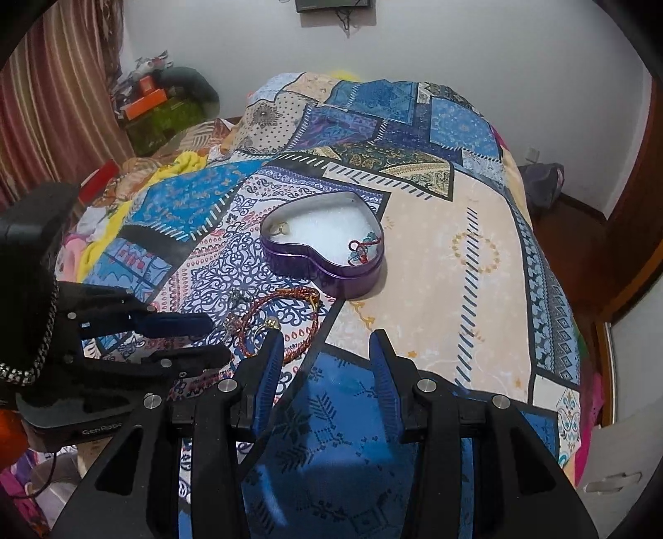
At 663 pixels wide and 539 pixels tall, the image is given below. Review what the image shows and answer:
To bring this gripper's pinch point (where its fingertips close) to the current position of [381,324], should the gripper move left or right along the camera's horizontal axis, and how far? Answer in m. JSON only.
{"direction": "right", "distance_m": 0.041}

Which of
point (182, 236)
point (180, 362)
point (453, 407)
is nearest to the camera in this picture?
point (453, 407)

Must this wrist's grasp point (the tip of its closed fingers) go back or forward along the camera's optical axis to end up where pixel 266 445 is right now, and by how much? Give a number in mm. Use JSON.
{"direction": "back", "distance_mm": 19}

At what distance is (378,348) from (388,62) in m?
1.52

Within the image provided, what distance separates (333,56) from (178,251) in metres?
1.46

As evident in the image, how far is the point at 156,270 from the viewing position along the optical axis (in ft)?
0.73

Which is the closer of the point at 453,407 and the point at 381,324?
the point at 453,407

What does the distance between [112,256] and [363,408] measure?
1.033 ft

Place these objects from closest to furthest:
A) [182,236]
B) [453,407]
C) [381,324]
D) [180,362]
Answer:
[453,407] < [180,362] < [381,324] < [182,236]

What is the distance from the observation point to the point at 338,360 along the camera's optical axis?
156mm

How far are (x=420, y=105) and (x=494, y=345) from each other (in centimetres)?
68.7

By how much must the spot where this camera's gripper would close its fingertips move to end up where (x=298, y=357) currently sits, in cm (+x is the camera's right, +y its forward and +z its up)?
(-1.7, 2.9, -1.7)

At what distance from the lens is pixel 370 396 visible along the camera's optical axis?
13.5 centimetres

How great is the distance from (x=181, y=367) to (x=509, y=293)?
26.7 cm

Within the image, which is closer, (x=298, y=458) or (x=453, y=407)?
(x=453, y=407)

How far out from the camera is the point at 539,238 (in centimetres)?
97.7

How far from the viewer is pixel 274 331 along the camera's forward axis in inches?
4.61

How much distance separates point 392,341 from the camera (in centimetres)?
17.0

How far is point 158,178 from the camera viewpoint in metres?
0.55

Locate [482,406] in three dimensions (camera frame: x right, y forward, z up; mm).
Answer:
(54, 66, -45)

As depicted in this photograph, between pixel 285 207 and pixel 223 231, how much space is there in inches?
3.51

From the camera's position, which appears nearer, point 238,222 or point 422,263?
point 422,263

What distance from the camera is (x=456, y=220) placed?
255 millimetres

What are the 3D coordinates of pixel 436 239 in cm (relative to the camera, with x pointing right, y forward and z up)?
(11.4, 23.8, 3.5)

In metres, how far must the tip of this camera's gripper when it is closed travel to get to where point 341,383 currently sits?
0.03

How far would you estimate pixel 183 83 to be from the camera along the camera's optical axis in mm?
1119

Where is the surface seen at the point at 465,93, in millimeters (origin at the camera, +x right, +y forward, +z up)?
(786, 986, 995)
